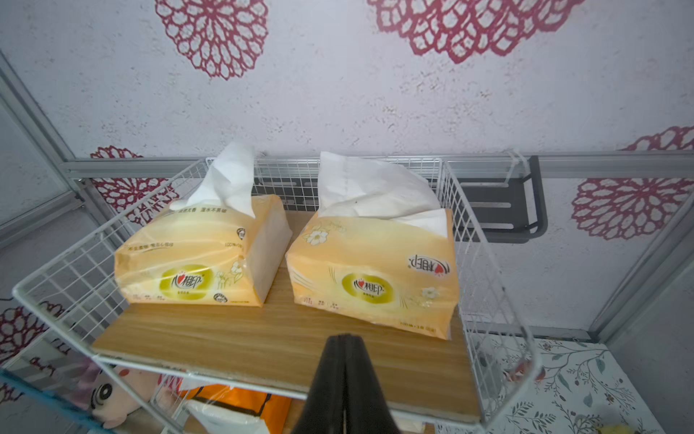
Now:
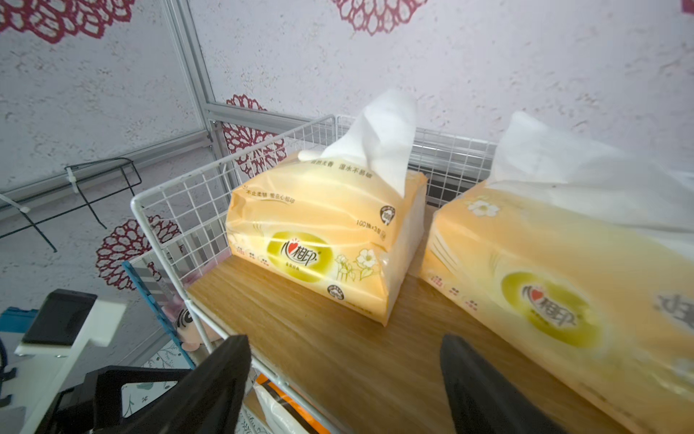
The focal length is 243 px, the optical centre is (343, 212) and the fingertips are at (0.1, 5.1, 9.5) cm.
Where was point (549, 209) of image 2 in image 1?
[355, 221]
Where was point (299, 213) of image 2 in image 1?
[179, 252]
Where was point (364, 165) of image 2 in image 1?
[219, 204]
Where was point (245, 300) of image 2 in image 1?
[150, 332]
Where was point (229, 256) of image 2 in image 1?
[128, 306]
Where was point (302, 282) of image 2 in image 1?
[194, 301]
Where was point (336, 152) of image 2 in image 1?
[197, 199]
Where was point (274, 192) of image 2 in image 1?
[154, 242]
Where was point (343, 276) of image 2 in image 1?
[222, 284]
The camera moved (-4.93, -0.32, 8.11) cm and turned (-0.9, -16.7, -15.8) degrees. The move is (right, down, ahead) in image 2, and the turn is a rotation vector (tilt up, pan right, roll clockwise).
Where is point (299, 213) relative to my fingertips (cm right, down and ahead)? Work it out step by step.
Match in image 1: (179, 252)
Lens distortion: small
Corrected for the turn = (179, 252) rotated by (0.9, 16.7, 15.8) degrees = (263, 212)
Disparity in x = 263 − 299 = -36 px
Pixels from centre = 263 − 343 = -80 px
Depth = (focal length × move right − pixels from centre × move ahead) ÷ disparity = (243 × (-4.93) − (-80) × 8.11) ÷ (-36) = (-1197.99 − (-648.8)) ÷ (-36) = -549.19 ÷ (-36) = 15.3 cm
Right of the camera = (x − centre x) × depth ÷ focal length = (299 − 343) × 15.3 ÷ 243 = -2.8 cm
Down from the camera = (y − centre y) × depth ÷ focal length = (213 − 212) × 15.3 ÷ 243 = 0.1 cm
From the fingertips = (right, down, depth) − fingertips = (-2.8, 0.1, 15.3) − (0.1, 5.1, 9.5) = (-2.9, -5.0, 5.8) cm
Between the fingers? no
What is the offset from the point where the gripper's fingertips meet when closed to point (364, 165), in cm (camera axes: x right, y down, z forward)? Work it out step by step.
Match in image 1: (219, 204)
Lens distortion: small
Corrected for the turn = (219, 204) rotated by (0.9, 16.7, 15.8) degrees = (304, 180)
Disparity in x = 304 − 364 = -60 px
Pixels from centre = 304 − 343 = -39 px
Depth = (focal length × move right − pixels from centre × move ahead) ÷ disparity = (243 × (-4.93) − (-39) × 8.11) ÷ (-60) = (-1197.99 − (-316.29)) ÷ (-60) = -881.7 ÷ (-60) = 14.7 cm
Right of the camera ≈ 1.2 cm
Down from the camera ≈ -2.7 cm
From the fingertips = (right, down, depth) − fingertips = (1.2, -2.7, 14.7) − (0.1, 5.1, 9.5) = (1.1, -7.8, 5.2) cm
Between the fingers? no
